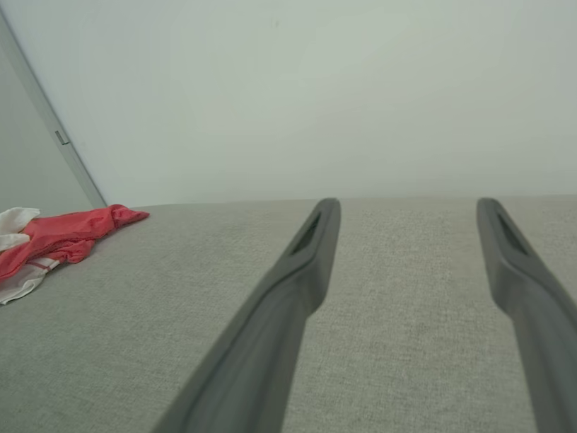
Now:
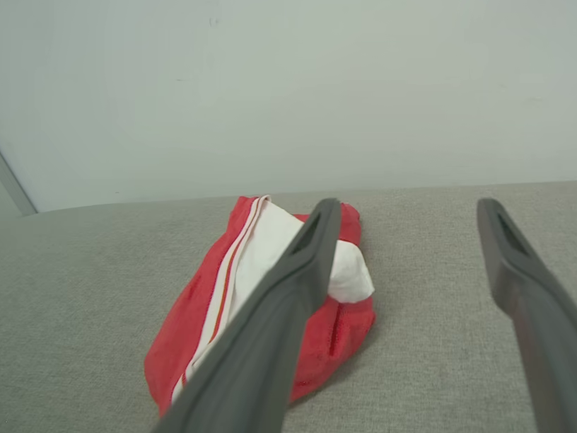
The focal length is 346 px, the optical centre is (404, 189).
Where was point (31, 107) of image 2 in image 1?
[104, 110]
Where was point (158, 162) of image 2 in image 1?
[219, 163]
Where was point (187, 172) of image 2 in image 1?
[246, 174]
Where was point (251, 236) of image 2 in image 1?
hidden
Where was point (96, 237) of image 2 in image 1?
[162, 240]
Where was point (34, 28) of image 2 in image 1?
[107, 35]
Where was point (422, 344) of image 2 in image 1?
[513, 389]
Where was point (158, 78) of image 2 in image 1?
[220, 82]
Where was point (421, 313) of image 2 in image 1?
[507, 350]
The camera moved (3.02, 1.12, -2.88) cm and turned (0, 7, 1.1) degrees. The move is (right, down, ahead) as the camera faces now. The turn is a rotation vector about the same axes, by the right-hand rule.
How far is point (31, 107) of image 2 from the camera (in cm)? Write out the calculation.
Match in image 1: (104, 110)
Lens distortion: too large to triangulate
Estimated depth ≈ 71.5 cm
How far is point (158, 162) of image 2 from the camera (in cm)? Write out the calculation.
Match in image 1: (219, 163)
Lens distortion: small
Corrected for the turn = (219, 163) rotated by (0, -7, -1.1) degrees = (160, 165)
Parallax in y = 165 - 162 = 3 px, too small to triangulate
Estimated depth ≈ 74.3 cm
